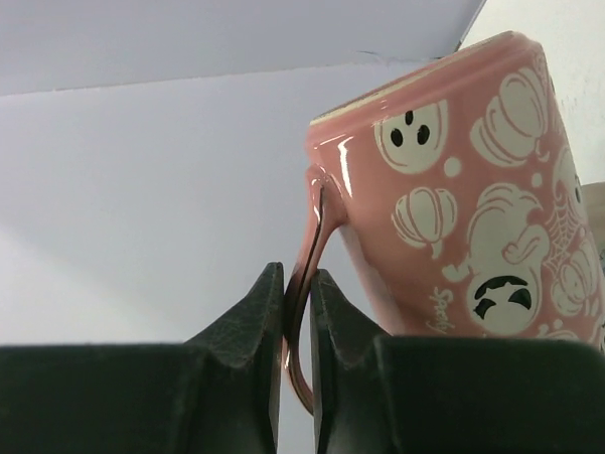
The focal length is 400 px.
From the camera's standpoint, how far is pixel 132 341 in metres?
0.650

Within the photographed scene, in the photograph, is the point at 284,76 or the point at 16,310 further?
the point at 284,76

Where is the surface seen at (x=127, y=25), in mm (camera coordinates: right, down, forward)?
(-273, -314, 612)

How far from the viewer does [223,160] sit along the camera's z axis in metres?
0.730

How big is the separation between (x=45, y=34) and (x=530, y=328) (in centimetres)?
75.2

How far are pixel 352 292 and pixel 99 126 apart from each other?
558 millimetres

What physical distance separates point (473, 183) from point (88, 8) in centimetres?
65.7

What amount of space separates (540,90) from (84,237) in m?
0.731

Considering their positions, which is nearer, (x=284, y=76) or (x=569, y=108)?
(x=569, y=108)

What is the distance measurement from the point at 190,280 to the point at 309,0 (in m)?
0.490

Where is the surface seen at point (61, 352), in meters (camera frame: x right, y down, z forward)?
(-0.020, 0.011, 0.033)

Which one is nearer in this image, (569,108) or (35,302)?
(569,108)

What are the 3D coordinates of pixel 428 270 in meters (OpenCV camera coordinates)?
(0.038, 0.013, 0.121)

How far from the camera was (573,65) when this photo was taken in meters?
0.432

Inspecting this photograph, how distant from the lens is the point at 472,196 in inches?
4.43

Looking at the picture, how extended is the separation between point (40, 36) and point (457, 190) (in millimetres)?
728

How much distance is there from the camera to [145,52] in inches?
26.69

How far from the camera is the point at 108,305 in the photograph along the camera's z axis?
662mm

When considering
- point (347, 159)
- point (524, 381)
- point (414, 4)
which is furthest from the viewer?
point (414, 4)

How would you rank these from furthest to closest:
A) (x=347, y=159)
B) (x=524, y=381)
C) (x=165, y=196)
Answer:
(x=165, y=196), (x=347, y=159), (x=524, y=381)

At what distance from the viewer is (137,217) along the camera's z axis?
2.292ft

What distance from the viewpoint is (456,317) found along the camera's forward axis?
4.86 inches

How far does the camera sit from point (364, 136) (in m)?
0.113
